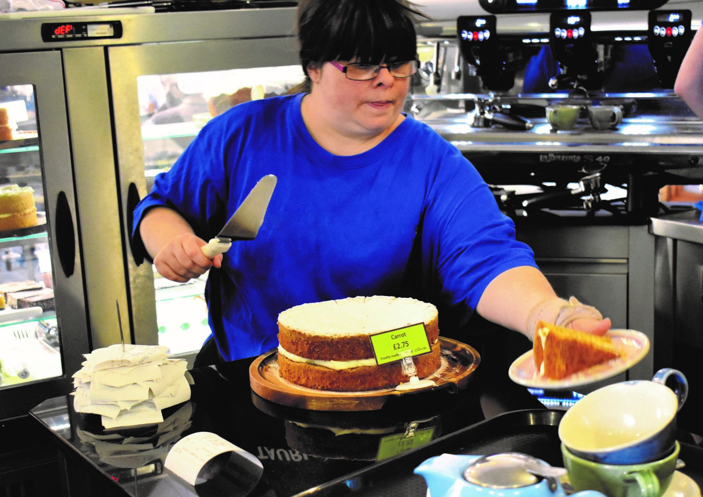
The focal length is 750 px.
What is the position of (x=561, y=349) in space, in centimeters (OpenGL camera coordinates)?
(28, -14, -101)

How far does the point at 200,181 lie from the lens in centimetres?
192

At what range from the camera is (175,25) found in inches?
108

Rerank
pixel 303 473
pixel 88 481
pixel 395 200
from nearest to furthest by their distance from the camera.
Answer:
pixel 303 473 < pixel 88 481 < pixel 395 200

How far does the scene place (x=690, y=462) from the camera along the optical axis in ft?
3.34

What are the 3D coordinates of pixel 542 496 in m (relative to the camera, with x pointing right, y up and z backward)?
(0.19, -0.25, -0.75)

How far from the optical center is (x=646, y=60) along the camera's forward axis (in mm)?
2967

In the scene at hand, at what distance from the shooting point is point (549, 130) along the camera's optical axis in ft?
10.1

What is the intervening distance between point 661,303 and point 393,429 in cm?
198

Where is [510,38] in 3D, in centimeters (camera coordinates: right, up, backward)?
(64, 85, -303)

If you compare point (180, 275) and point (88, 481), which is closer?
point (88, 481)

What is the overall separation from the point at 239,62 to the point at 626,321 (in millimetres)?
1774

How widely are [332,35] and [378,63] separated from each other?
0.40ft

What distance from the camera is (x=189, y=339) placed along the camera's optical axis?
320 cm

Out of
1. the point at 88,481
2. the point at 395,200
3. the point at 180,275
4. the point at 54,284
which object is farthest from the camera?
the point at 54,284

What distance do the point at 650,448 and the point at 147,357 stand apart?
0.82 m

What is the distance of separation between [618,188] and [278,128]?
1695mm

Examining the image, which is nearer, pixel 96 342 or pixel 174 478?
pixel 174 478

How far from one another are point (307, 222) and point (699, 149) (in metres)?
1.71

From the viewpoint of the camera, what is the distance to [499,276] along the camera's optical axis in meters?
1.50

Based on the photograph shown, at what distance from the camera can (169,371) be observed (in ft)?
4.16

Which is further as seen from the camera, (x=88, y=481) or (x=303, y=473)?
(x=88, y=481)

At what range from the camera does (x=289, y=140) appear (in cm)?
189
